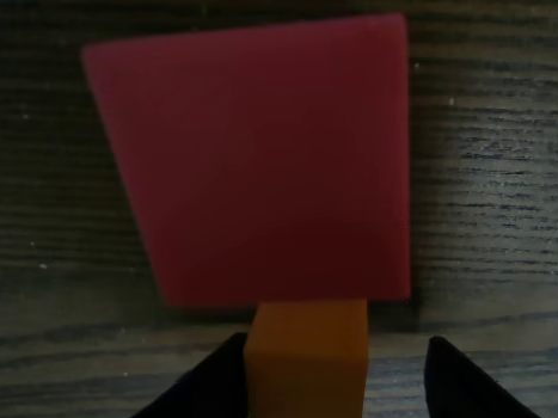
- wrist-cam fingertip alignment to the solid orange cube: 0.5 centimeters left, 1.3 centimeters up
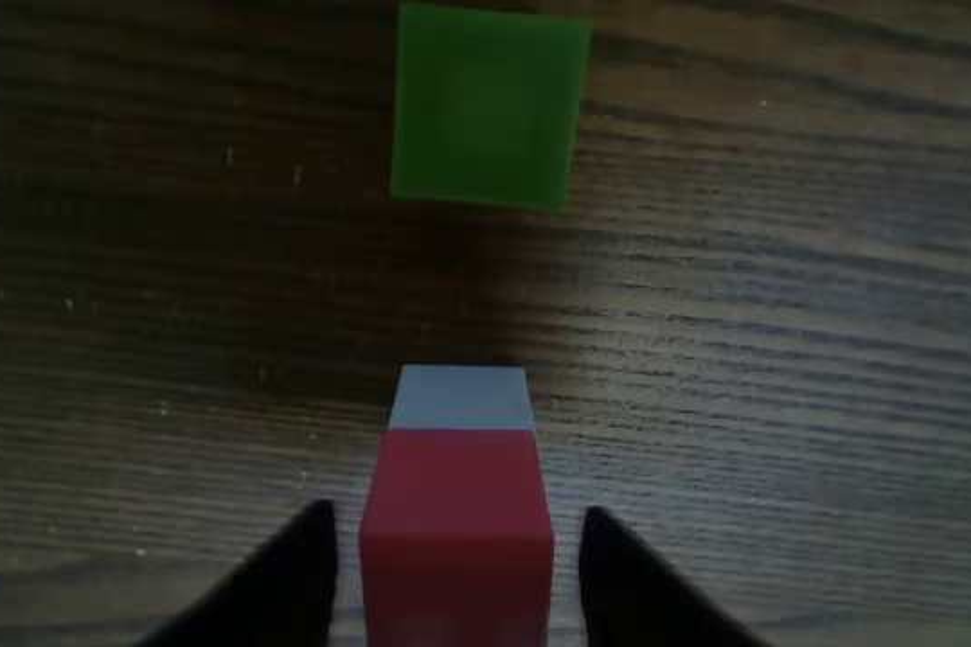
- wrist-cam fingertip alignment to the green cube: 0.4 centimeters right, 7.1 centimeters up
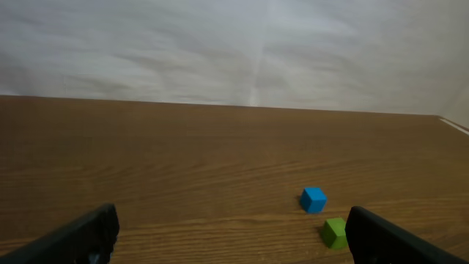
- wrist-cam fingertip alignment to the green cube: 12.3 centimeters right, 17.7 centimeters down
